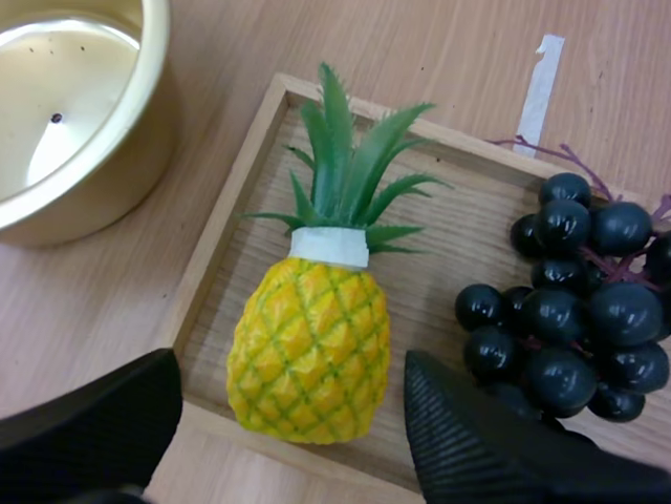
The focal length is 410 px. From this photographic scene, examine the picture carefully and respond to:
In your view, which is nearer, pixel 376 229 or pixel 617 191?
pixel 376 229

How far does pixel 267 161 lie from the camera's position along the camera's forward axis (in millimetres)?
202

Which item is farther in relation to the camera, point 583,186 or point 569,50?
point 569,50

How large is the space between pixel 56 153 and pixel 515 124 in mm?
242

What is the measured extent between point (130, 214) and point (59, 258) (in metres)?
0.041

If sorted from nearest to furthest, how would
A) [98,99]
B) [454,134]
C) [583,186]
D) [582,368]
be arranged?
[582,368], [583,186], [454,134], [98,99]

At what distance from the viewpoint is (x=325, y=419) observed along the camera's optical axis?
0.420 feet

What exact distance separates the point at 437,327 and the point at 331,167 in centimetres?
8.9

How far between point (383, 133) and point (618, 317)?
102 millimetres

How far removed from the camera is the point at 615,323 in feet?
0.441

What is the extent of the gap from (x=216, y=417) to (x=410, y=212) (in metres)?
0.125

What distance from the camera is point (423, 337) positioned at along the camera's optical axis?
7.27 inches

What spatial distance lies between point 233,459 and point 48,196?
0.131 metres

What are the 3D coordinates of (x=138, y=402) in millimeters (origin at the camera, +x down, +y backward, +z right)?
(33, -92, -45)

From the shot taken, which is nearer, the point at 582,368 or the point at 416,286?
the point at 582,368

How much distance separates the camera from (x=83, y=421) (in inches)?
2.89

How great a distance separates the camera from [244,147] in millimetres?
187

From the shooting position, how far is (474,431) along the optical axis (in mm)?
71

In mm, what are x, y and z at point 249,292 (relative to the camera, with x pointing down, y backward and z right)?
(17, -189, -41)

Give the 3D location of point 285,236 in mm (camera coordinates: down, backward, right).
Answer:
(-9, -194, -25)

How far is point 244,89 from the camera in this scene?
8.70 inches

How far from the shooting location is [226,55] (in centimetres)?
22.6

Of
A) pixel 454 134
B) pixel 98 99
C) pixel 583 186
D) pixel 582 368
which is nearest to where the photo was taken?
pixel 582 368
